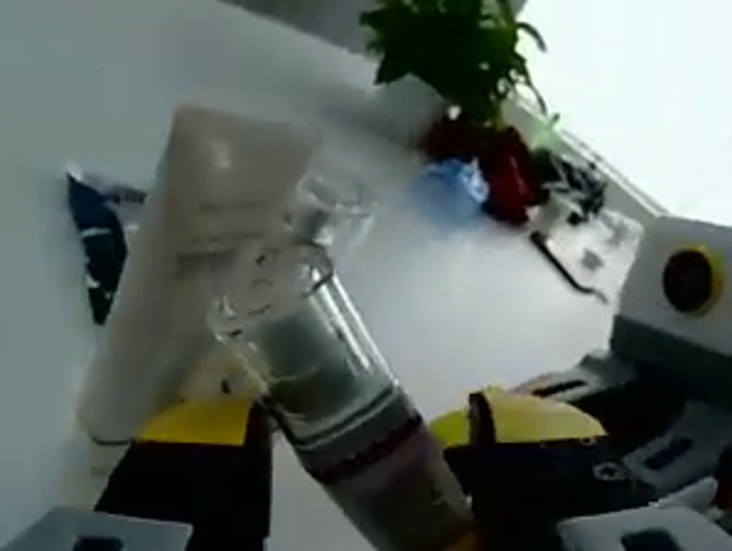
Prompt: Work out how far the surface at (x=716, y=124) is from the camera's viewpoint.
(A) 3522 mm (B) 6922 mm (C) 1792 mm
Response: C

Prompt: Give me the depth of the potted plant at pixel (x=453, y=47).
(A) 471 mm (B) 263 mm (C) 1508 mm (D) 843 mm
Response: D

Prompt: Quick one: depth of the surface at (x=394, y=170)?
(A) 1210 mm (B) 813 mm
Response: B

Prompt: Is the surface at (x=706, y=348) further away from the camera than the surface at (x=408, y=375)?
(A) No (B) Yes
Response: A

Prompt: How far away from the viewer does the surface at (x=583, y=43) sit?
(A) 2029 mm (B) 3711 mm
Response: A

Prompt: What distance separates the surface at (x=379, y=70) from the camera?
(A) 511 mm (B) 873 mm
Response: B

